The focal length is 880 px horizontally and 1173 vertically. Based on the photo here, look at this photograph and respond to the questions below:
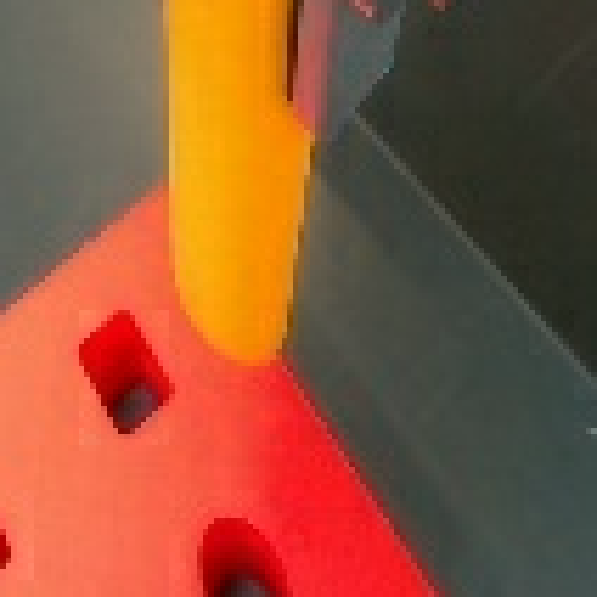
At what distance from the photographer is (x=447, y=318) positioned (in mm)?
396

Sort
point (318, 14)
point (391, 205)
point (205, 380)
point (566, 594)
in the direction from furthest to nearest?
1. point (391, 205)
2. point (566, 594)
3. point (205, 380)
4. point (318, 14)

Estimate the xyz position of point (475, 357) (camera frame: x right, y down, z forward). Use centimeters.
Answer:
(7.4, 1.8, 38.8)

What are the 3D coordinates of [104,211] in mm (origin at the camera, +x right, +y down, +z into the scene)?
(-94, -32, 416)

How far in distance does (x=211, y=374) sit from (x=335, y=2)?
8.54 inches

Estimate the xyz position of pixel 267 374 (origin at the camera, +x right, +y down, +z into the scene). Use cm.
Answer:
(-1.2, 2.1, 33.1)

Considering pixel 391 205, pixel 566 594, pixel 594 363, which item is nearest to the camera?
pixel 566 594

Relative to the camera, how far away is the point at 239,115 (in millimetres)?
153

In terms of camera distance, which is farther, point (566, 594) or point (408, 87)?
point (408, 87)

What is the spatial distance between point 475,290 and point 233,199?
9.78 inches

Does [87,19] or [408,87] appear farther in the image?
[87,19]

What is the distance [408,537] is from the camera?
0.359 meters

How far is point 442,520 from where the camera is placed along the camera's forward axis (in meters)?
0.362

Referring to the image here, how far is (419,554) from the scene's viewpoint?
0.357m

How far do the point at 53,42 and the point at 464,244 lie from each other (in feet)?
0.748

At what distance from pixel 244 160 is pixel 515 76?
22.8cm

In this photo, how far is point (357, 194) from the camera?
0.420 meters

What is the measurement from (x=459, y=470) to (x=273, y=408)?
0.289 ft

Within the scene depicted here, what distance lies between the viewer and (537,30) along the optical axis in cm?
34.8

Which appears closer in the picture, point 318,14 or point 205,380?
point 318,14

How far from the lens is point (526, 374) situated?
1.268ft

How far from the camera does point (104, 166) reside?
16.78 inches

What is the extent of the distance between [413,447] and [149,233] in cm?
12.6
